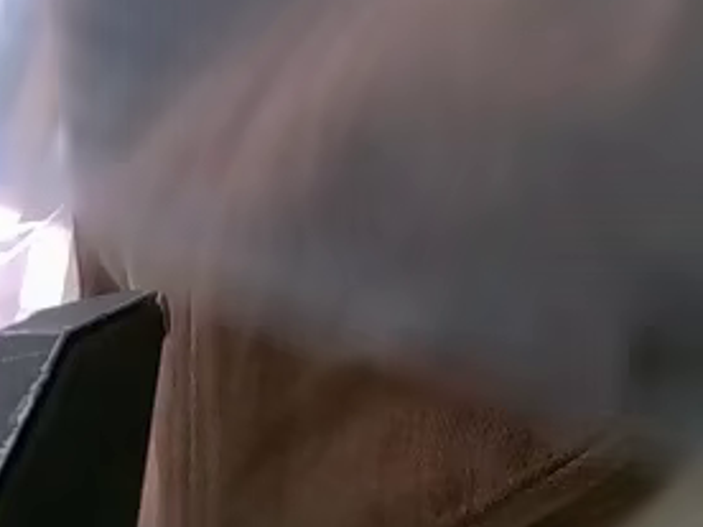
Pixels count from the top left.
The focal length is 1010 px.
Query: how far away is the spot at pixel (1, 344) from the camera in this shot
Give it in inches.
Result: ~3.5 inches.
Query: how far away is the spot at pixel (87, 322) from the camera in this shot
Give it in inches.
Result: ~3.4 inches.
Query: how far away is the spot at pixel (21, 467) from the camera in this shot
Give it in inches.
Result: ~2.7 inches.
Query: how far away is the spot at pixel (156, 306) from the camera in this shot
Give it in inches.
Result: ~4.0 inches.
Query: how far away is the spot at pixel (161, 332) from the camera in this shot
Give it in inches.
Result: ~3.9 inches.
Query: how far away is the spot at pixel (36, 411) from the camera in this shot
Give it in inches.
Result: ~2.8 inches.
Query: Please tell me the depth of the spot at pixel (44, 332) as seen from the camera. Give it in inches.
Result: ~3.3 inches.
Query: I want to know how far the spot at pixel (161, 332) is from the spot at pixel (44, 332). Give it in inches.
Result: ~0.6 inches.
